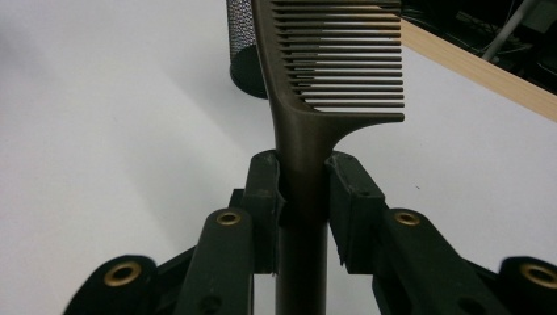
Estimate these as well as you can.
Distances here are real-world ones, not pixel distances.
Please estimate how far the point at (227, 92) lies from the point at (245, 163). 8.2 cm
For the log: distance between the point at (129, 17) and the point at (143, 206)? Around 25.3 cm, point to point.
Estimate the true distance between the point at (535, 16) and the point at (247, 230). Around 165.0 cm, point to point.
Distance from camera to the point at (129, 17) minus distance to the point at (340, 83): what is it? Looks like 24.8 cm.
quick check: the point at (245, 163) or the point at (535, 16) closer to cam? The closer one is the point at (245, 163).
Who's farther from the camera here, the point at (227, 92) or the point at (143, 206)? I think the point at (227, 92).
Has the point at (247, 230) got more than 4 cm of space between it and the camera? Yes
